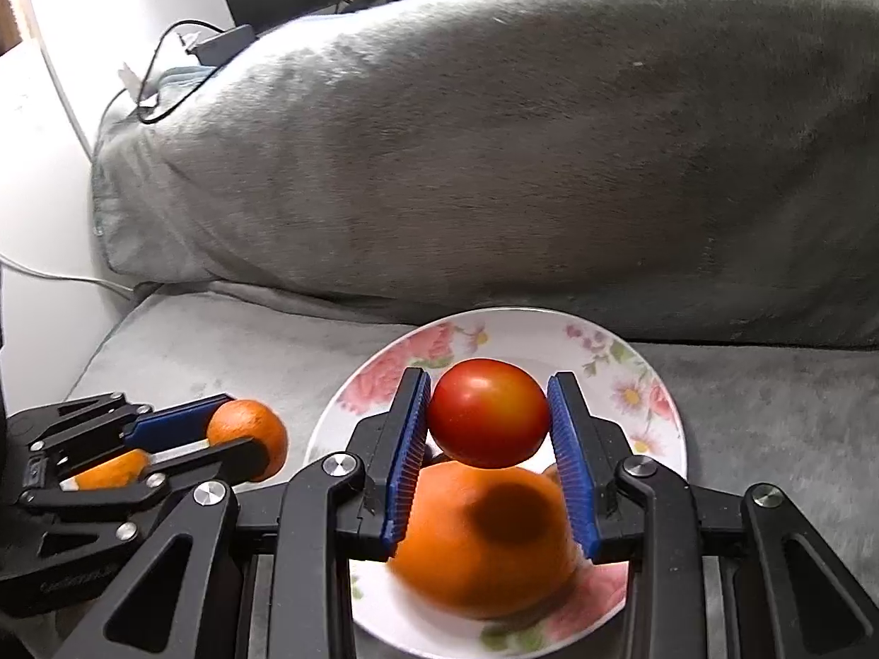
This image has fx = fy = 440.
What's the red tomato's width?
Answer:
About 32 millimetres.
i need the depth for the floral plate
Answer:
About 193 millimetres.
